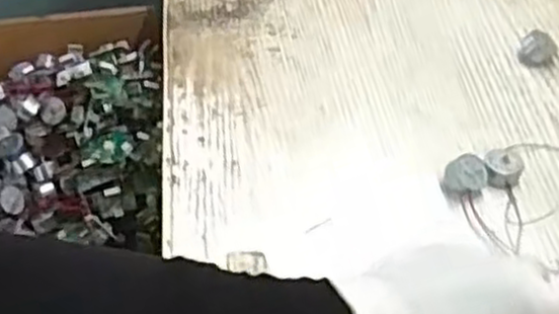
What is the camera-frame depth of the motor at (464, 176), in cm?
48.5
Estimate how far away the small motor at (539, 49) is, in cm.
57.3
